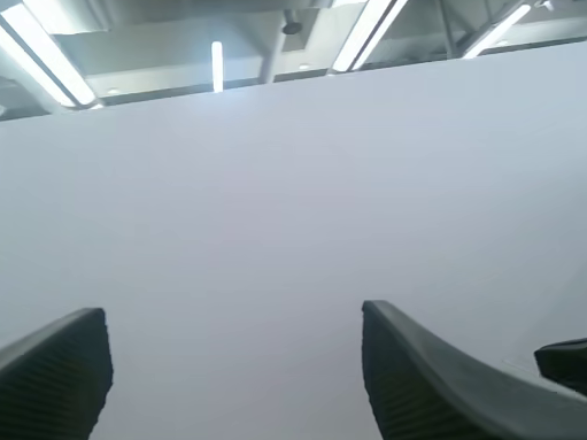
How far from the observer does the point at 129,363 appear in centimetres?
50.1

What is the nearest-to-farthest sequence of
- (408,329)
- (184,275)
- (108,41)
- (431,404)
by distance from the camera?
(431,404) < (408,329) < (184,275) < (108,41)

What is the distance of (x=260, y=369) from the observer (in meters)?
0.524

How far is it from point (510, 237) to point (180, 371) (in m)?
0.443

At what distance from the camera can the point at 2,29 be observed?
1.466 meters

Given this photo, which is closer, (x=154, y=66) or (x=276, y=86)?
(x=276, y=86)

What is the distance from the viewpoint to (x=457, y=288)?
0.565 metres

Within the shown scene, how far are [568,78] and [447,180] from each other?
22.6cm

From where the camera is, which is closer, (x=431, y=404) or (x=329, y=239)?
(x=431, y=404)

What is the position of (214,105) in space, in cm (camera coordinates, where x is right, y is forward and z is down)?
(-9.2, 52.1, -13.4)

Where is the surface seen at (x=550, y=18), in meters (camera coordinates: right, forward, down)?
(1.282, 2.226, -1.003)

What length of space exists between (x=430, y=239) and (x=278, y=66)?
202.5cm

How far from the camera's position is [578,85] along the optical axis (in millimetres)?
601

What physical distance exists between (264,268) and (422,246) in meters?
0.199

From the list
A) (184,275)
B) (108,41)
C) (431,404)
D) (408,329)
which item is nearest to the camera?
(431,404)

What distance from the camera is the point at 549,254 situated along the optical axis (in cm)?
58.4

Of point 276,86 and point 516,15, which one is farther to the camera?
point 516,15

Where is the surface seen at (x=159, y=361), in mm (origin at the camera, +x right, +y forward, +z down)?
(-154, 506, 162)

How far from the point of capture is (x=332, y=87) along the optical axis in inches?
21.46

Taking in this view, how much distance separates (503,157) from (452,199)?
91mm

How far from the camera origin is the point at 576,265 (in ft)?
1.927

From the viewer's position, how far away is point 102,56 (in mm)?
2108

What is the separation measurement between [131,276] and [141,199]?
0.289ft
